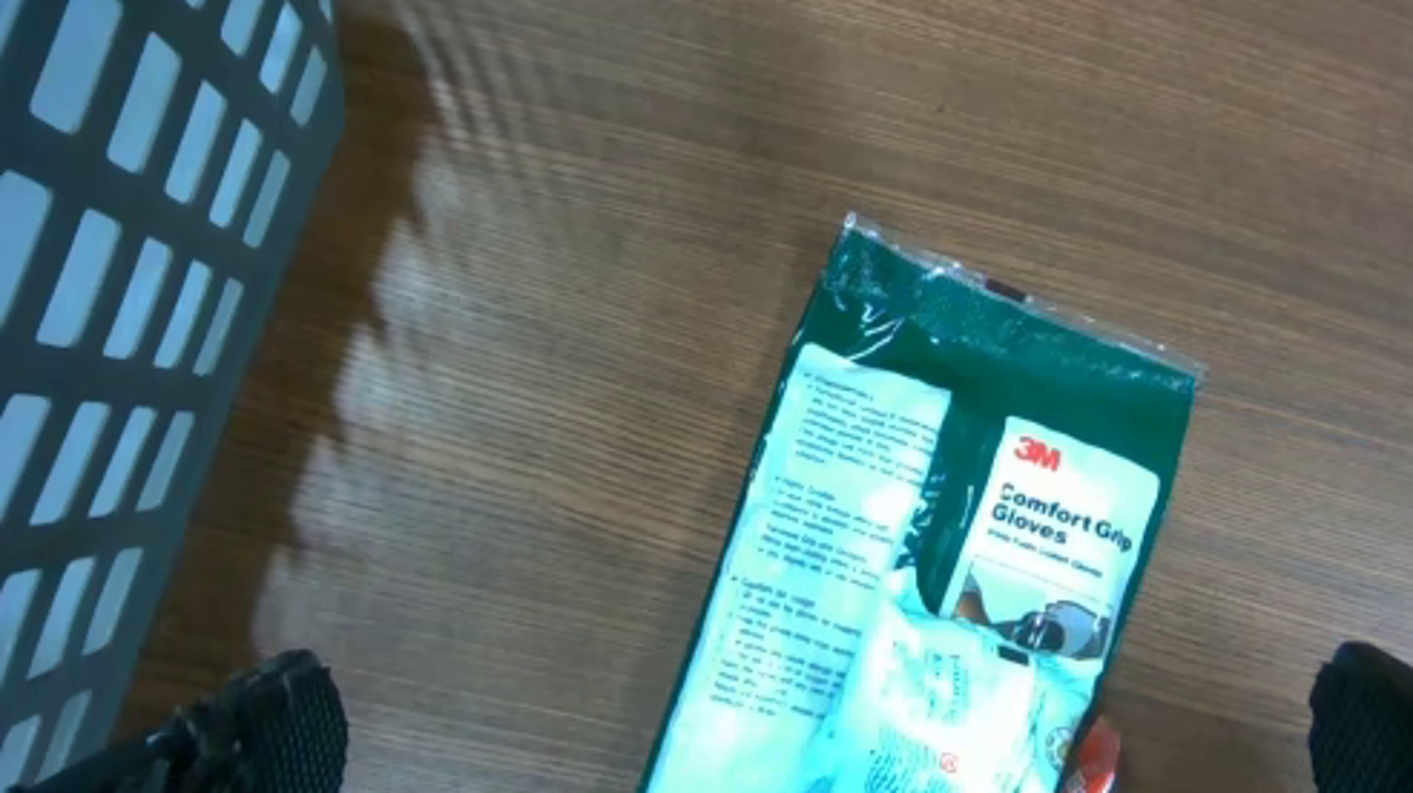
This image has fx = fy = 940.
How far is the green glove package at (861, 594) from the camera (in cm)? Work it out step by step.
True size ≈ 12.4 cm
Edge pixels: (727, 549), (1097, 674)
Size in the image = √((1097 - 727)² + (674 - 549)²) = 391 px
Distance from the camera = focal length × true size / size in the image = 940 × 12.4 / 391 = 29.8 cm
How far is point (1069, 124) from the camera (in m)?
0.339
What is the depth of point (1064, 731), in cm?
26.8
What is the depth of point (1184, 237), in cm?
33.9
